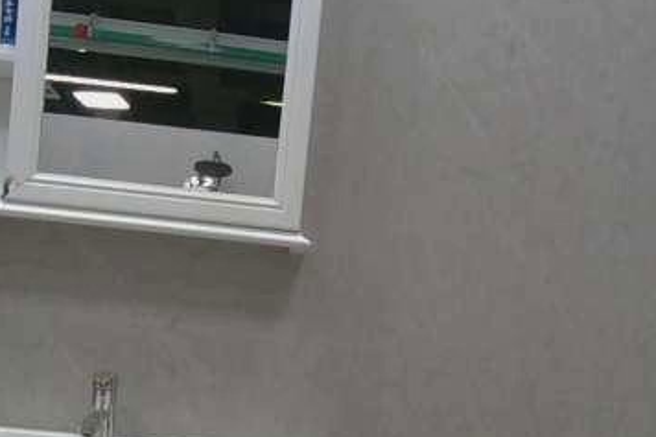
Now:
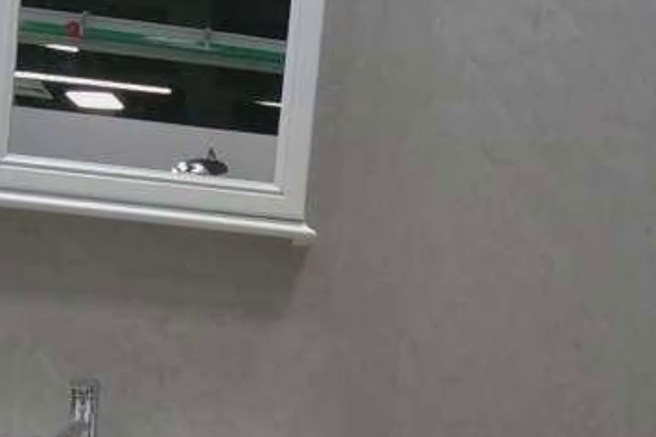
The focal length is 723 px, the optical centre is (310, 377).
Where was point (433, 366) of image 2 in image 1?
[418, 361]
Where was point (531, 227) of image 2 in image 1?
[506, 236]
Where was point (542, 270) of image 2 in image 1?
[516, 275]
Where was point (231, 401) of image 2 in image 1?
[235, 392]
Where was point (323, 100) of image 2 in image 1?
[318, 122]
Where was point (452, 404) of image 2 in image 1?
[434, 396]
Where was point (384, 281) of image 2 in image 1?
[373, 284]
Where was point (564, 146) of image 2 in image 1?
[537, 163]
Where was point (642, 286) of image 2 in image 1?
[607, 290]
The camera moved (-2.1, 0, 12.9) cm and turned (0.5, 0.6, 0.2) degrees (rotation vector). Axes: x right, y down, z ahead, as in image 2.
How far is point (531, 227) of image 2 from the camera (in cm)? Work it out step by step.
Match in image 1: (506, 236)
Lens distortion: small
Corrected for the turn = (506, 236) rotated by (-0.5, -0.6, -0.2) degrees = (497, 242)
Disparity in x = 497 - 531 = -34 px
Pixels from centre = 497 - 310 = 187 px
Depth = (focal length × move right - pixels from centre × move ahead) / disparity = (723 × (-2.1) - 187 × 12.9) / (-34) = (-1518.3 - 2412.3) / (-34) = -3930.6 / (-34) = 115.6 cm
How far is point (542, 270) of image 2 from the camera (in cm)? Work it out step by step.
Match in image 1: (516, 275)
Lens distortion: small
Corrected for the turn = (516, 275) rotated by (-0.5, -0.6, -0.2) degrees = (507, 281)
Disparity in x = 507 - 542 = -35 px
Pixels from centre = 507 - 310 = 197 px
Depth = (focal length × move right - pixels from centre × move ahead) / disparity = (723 × (-2.1) - 197 × 12.9) / (-35) = (-1518.3 - 2541.3) / (-35) = -4059.6 / (-35) = 116.0 cm
